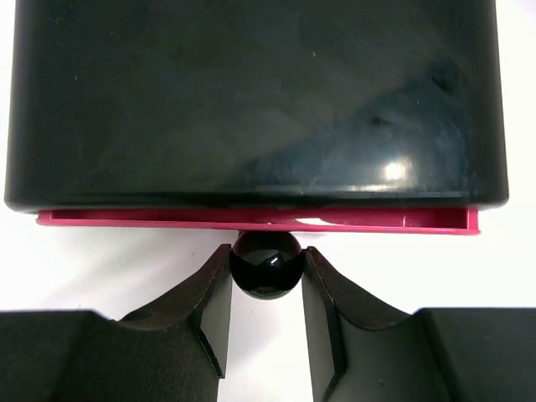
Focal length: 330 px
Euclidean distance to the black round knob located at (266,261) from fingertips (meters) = 0.027
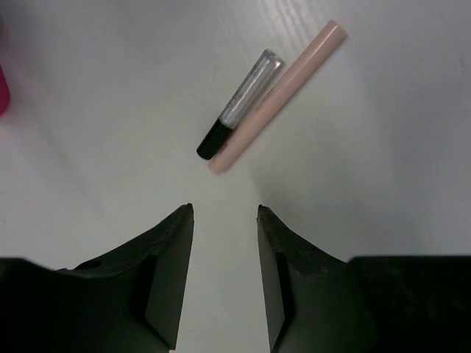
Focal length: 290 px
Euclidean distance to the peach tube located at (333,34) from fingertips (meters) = 0.123
